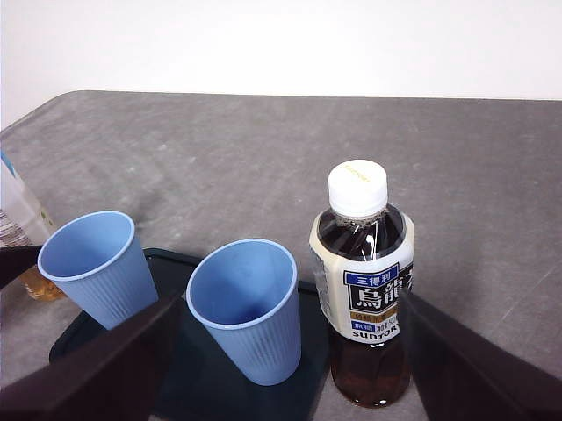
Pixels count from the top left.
Am I, at my fingertips, closer than 5.8 cm to the dark tea bottle at <364, 281>?
a: No b: Yes
Answer: a
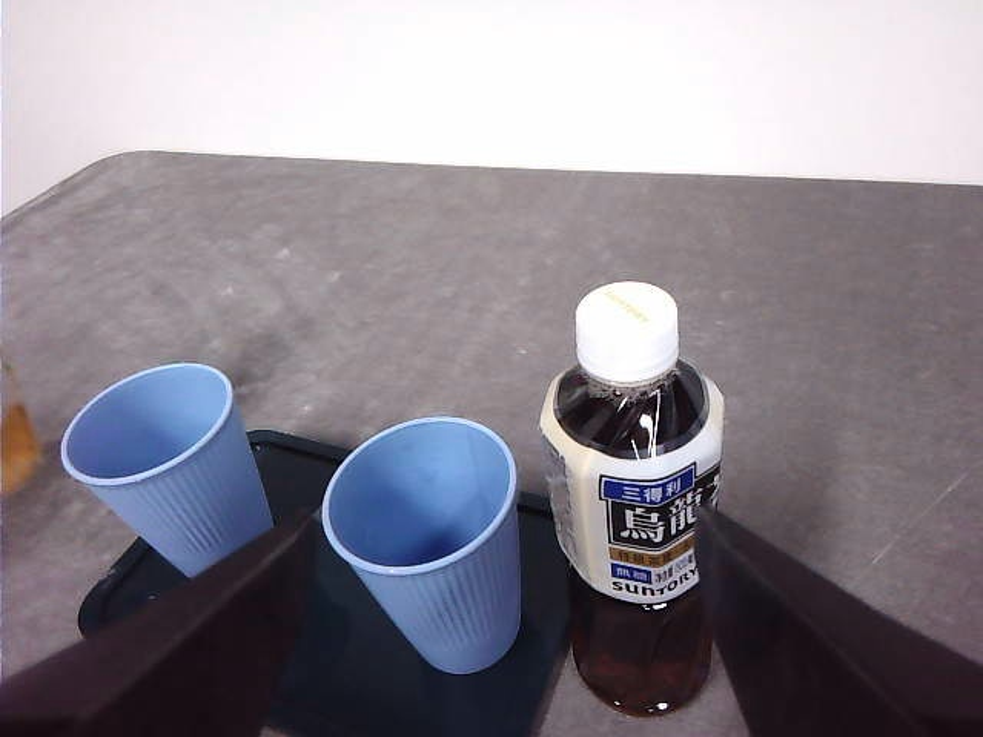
Am I, at my fingertips, closer than 30 cm to the dark tea bottle at <633, 508>?
a: No b: Yes
Answer: b
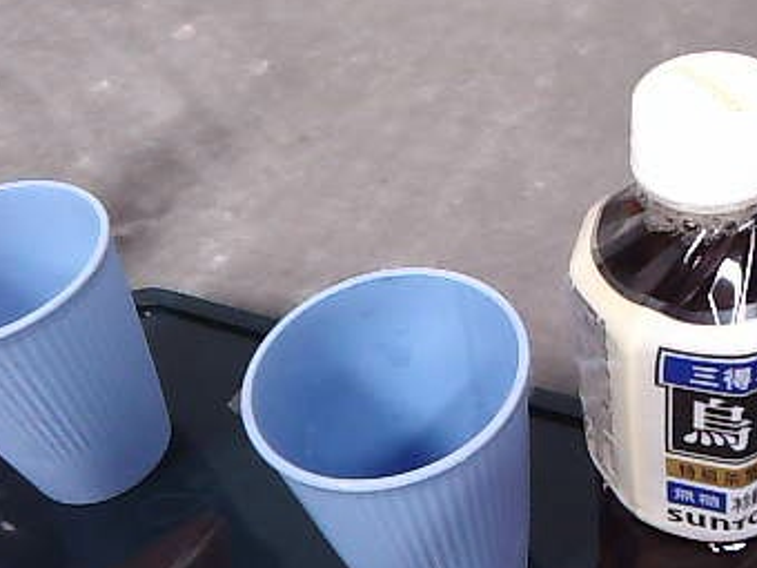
Am I, at my fingertips, closer than 7 cm to the dark oolong bottle at <709, 375>?
a: Yes b: No
Answer: b
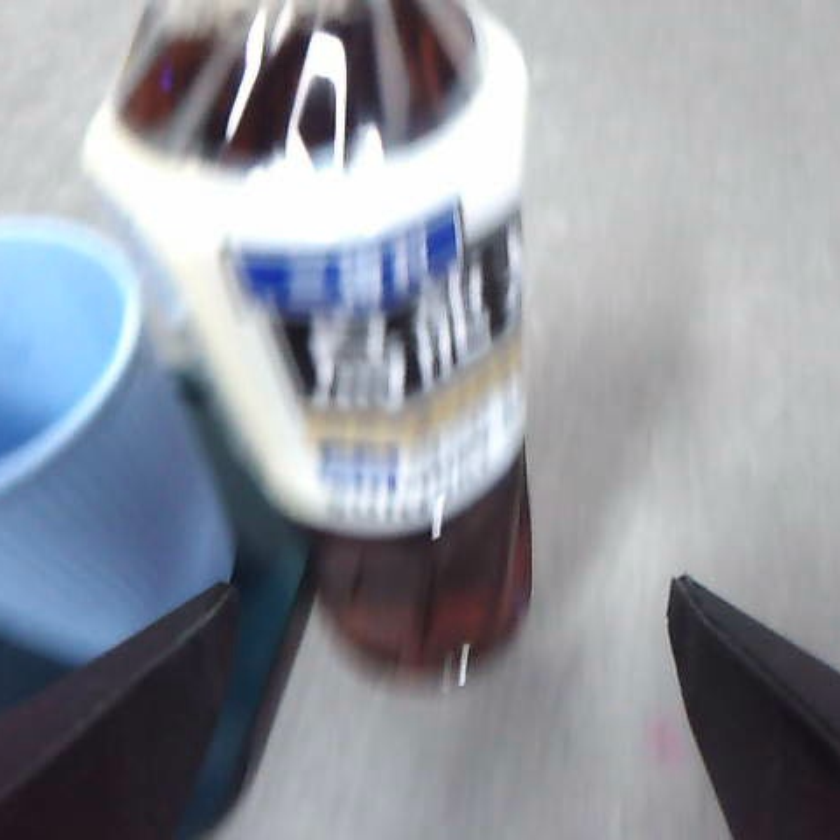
Am I, at my fingertips, closer than 11 cm to the dark tea bottle at <342, 335>?
a: No b: Yes
Answer: b
